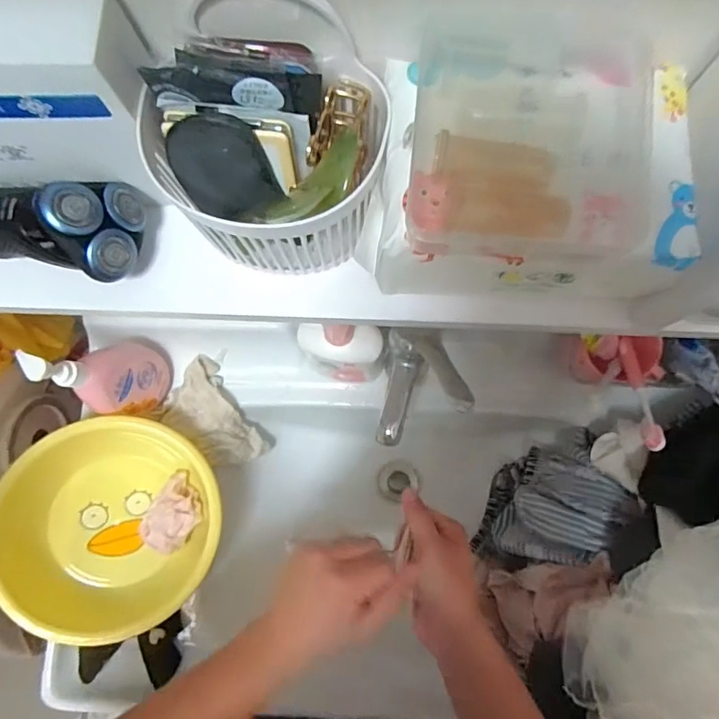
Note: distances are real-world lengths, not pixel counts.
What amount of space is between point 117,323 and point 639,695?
2.152ft

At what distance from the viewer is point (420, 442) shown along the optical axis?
2.513 ft

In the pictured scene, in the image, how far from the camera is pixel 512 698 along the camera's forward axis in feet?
1.335

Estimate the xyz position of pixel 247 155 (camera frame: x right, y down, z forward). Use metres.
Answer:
(-0.054, -0.098, 0.245)

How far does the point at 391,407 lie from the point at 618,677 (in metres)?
0.305

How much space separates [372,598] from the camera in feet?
1.288

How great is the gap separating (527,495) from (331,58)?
53.5 centimetres

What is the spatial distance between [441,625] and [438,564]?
0.162 ft

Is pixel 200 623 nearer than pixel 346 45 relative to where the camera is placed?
No

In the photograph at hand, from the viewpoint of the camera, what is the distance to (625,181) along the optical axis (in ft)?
0.755

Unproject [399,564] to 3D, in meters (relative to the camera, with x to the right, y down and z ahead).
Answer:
(0.034, 0.175, 0.433)

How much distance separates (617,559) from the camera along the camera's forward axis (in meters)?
0.525

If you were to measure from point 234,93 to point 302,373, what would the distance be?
45.3cm

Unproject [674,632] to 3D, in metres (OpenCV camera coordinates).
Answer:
(0.261, 0.226, 0.419)

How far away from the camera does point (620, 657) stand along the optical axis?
43.5cm

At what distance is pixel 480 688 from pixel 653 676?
0.465 feet

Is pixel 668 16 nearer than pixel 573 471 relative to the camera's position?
Yes

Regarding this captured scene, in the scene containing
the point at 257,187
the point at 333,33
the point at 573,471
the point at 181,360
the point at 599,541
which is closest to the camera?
the point at 333,33

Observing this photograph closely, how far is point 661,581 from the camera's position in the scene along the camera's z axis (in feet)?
1.430

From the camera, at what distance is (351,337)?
549mm

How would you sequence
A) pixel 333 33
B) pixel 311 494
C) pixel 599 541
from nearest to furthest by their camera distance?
pixel 333 33 < pixel 599 541 < pixel 311 494

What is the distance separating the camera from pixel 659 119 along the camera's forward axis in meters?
0.234

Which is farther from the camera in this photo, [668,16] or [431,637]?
[431,637]
